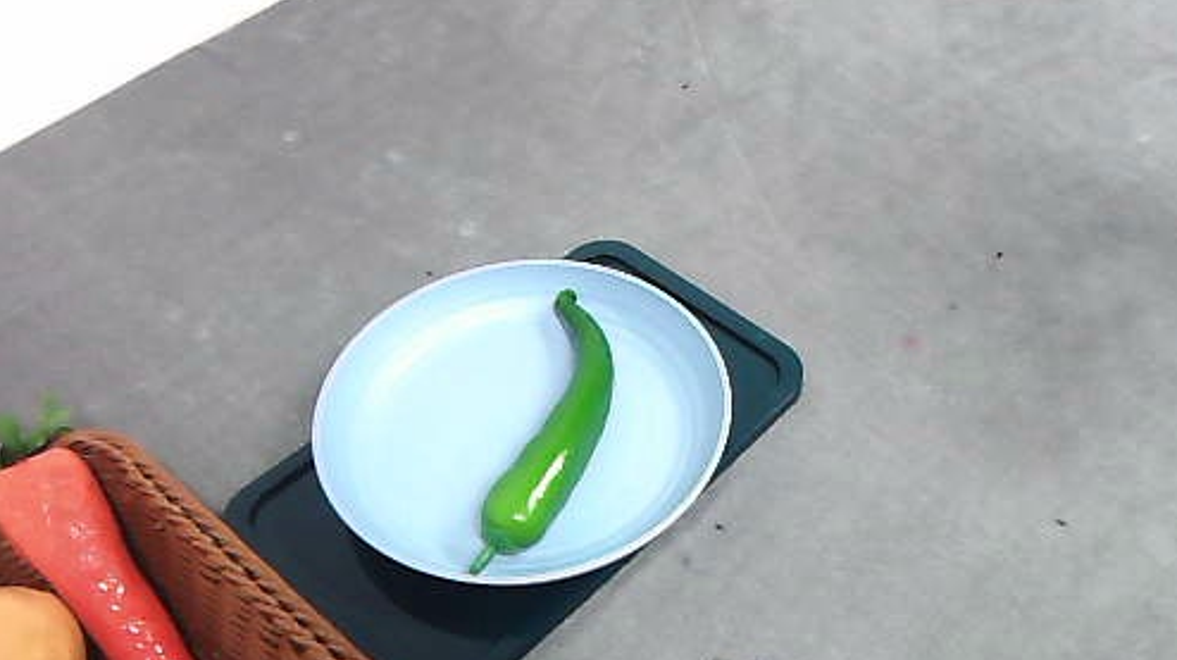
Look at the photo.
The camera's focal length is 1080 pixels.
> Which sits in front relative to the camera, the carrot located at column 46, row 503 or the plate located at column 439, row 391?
carrot
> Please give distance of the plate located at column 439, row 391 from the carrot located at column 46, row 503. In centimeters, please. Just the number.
18.7
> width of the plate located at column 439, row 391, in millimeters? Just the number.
201
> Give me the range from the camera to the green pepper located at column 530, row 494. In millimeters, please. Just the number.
505
